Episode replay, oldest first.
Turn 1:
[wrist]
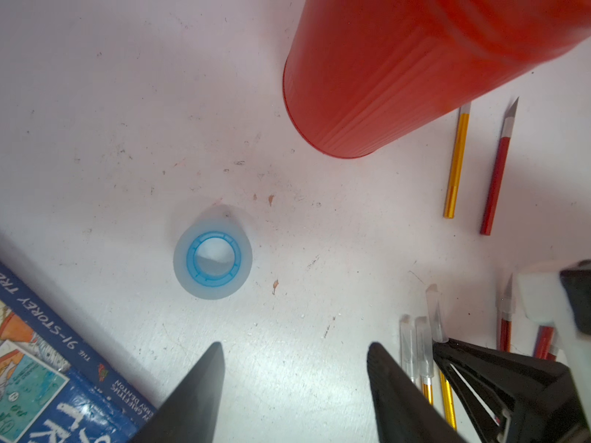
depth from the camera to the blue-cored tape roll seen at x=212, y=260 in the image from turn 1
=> around 179 mm
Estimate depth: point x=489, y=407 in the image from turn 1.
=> around 191 mm
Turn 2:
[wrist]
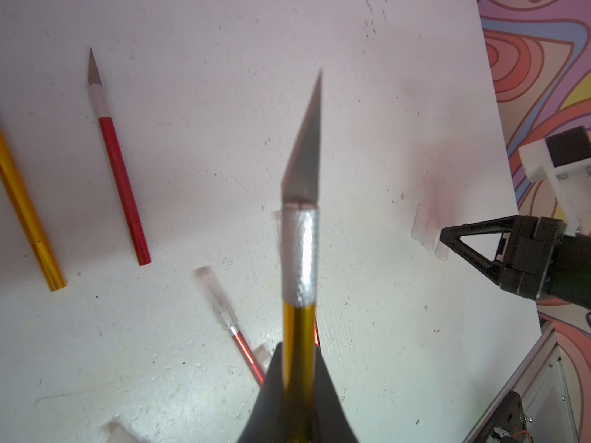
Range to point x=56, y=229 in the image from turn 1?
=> around 158 mm
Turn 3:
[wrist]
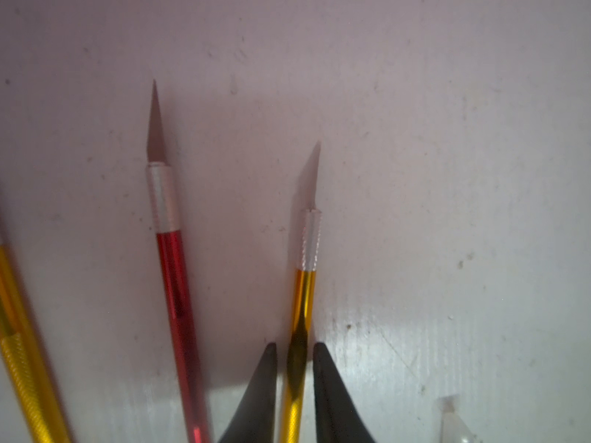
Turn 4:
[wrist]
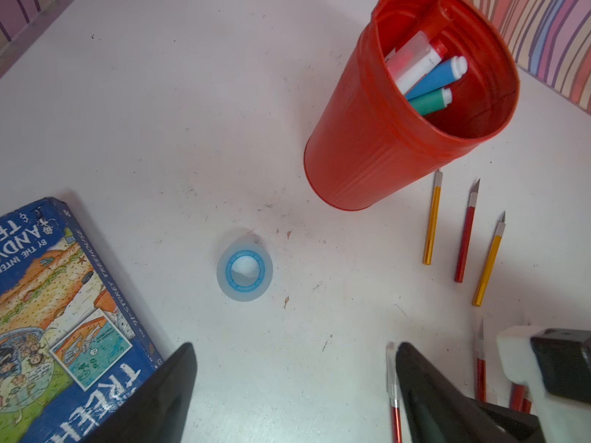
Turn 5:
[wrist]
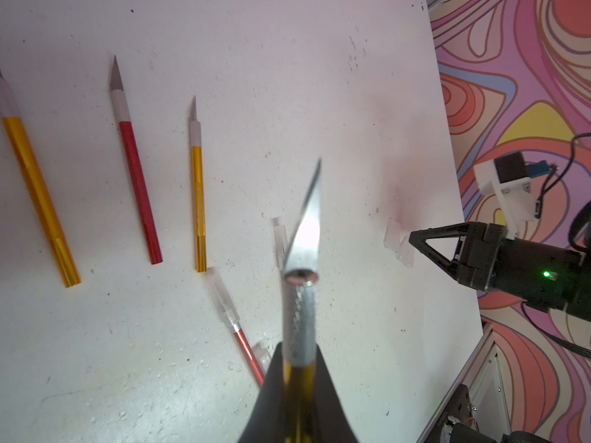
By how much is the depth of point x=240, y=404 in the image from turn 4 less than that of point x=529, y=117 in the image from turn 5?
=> 261 mm
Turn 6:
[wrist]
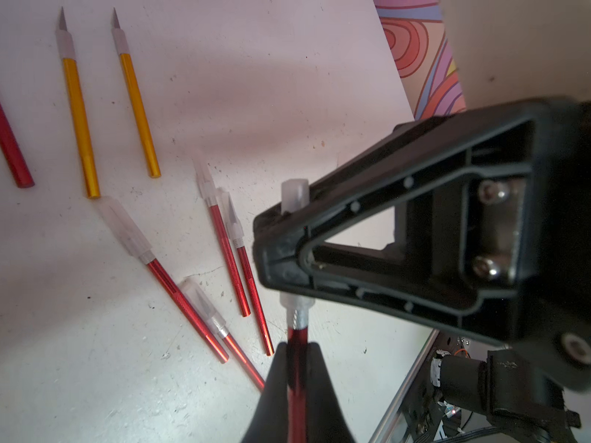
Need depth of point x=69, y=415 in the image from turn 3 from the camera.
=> around 89 mm
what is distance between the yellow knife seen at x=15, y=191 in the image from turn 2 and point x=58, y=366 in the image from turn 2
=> around 97 mm
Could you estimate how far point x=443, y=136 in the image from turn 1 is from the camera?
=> around 231 mm
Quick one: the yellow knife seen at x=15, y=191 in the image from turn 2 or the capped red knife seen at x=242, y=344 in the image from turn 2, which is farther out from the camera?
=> the capped red knife
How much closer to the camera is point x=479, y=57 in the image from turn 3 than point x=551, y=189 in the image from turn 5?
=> 379 mm
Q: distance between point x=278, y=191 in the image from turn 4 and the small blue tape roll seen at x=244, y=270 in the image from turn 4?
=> around 84 mm
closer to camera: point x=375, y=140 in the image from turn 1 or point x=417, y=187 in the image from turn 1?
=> point x=375, y=140 in the image from turn 1
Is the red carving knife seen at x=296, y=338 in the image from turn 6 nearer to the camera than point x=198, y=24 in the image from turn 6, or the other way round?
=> the red carving knife seen at x=296, y=338 in the image from turn 6
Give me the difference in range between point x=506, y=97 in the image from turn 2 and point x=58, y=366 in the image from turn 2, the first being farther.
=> around 342 mm
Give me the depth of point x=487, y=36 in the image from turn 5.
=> around 507 mm
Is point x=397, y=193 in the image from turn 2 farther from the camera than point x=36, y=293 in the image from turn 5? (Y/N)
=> Y
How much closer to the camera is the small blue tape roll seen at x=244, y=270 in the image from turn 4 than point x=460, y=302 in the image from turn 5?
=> 253 mm
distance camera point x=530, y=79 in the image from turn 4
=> around 406 mm
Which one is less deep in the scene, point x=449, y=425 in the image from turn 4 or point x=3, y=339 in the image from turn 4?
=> point x=449, y=425 in the image from turn 4
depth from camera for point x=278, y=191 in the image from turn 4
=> around 265 mm
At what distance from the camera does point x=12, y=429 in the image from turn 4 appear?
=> around 161 mm
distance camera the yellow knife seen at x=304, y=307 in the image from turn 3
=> around 94 mm
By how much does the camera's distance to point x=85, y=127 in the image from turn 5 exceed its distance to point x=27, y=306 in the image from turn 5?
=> around 21 mm
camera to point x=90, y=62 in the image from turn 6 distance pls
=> around 181 mm
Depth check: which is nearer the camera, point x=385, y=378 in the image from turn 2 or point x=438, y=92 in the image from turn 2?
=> point x=385, y=378 in the image from turn 2
